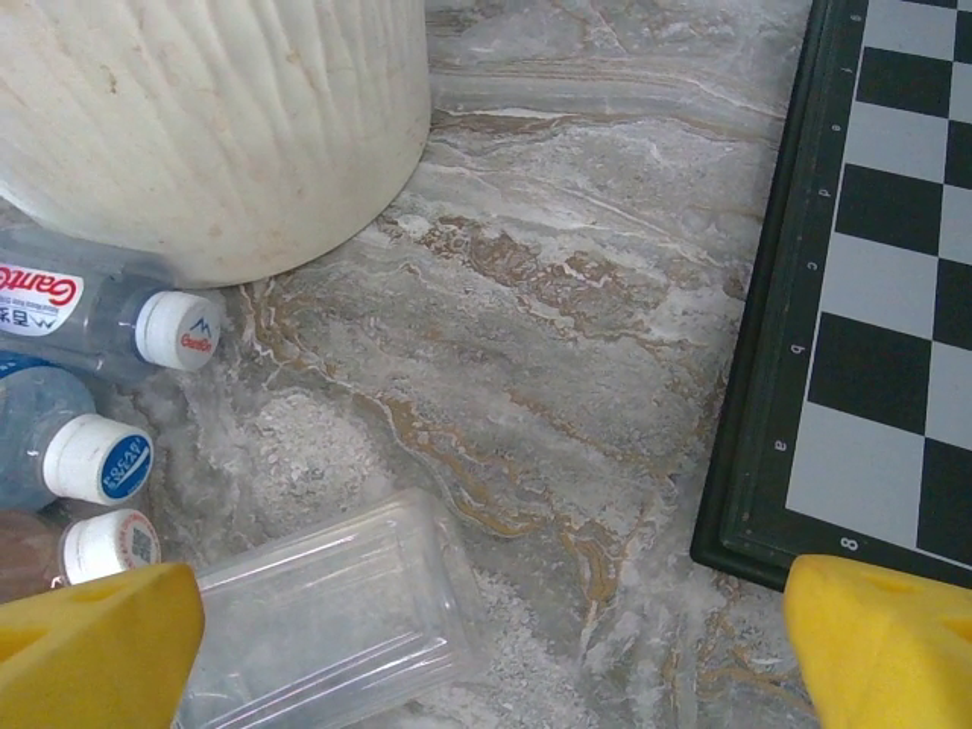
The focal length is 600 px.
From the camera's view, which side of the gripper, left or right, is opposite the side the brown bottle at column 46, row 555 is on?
right
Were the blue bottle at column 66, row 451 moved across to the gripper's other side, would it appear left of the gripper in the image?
no
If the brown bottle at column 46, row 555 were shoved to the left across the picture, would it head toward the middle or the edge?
the edge
